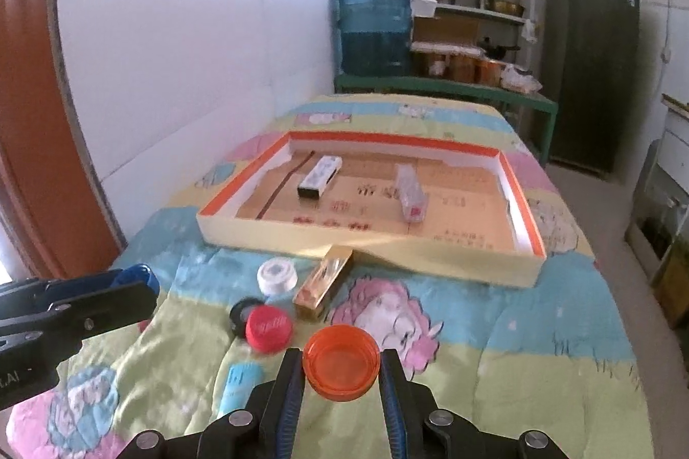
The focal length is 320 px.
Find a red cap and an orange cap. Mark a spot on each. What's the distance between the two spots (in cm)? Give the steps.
Red cap: at (268, 327), depth ≈ 19.1 cm
Orange cap: at (342, 363), depth ≈ 11.9 cm
Difference in the image plane ≈ 4.6 cm
Depth difference = 19.1 − 11.9 = 7.2 cm
Total distance = √(difference in the image plane² + depth difference²) = √(4.6² + 7.2²) = 8.5 cm
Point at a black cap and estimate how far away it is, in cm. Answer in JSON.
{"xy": [243, 312], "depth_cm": 20.7}
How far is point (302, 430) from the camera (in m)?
0.16
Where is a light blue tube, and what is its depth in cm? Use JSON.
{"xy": [240, 381], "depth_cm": 16.9}
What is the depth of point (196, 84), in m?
0.36
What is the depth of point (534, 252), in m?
0.22
